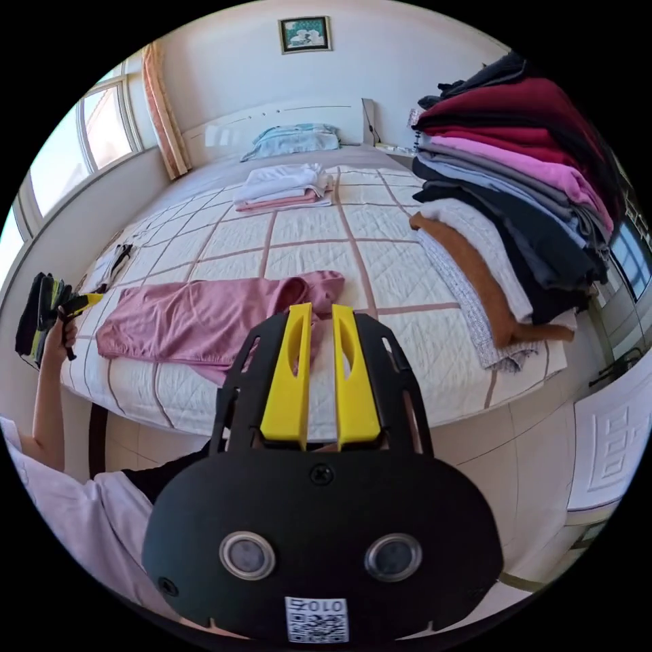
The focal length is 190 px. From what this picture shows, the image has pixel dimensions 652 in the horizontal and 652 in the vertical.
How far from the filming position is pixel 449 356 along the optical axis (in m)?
0.312

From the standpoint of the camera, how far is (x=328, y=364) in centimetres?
32.4

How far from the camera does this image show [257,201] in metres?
0.587

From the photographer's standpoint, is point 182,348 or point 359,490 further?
point 182,348

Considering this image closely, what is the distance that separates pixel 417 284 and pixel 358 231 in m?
0.249

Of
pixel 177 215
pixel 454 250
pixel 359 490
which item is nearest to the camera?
pixel 359 490

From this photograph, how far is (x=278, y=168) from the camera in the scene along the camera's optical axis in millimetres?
648

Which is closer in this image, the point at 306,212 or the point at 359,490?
the point at 359,490

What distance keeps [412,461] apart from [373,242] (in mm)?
536

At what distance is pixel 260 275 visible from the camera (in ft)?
1.419

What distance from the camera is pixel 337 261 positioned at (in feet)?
1.455

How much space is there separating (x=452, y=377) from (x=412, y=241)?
404 mm

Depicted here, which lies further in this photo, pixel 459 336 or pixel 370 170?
pixel 370 170

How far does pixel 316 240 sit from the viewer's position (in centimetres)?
49.7

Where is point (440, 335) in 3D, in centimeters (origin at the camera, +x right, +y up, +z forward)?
(22.0, -0.2, 33.1)

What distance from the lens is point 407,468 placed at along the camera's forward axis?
45mm

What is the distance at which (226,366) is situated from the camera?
321 mm

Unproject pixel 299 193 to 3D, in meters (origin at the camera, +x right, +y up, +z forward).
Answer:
(-0.098, 0.500, 0.568)

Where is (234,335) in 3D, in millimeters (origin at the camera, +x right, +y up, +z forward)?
(-175, -2, 337)

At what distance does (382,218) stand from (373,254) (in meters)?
0.220

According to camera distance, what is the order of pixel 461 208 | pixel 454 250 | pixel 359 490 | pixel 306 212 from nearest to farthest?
pixel 359 490
pixel 461 208
pixel 454 250
pixel 306 212

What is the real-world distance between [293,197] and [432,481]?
777 millimetres

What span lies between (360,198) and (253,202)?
1.365 ft
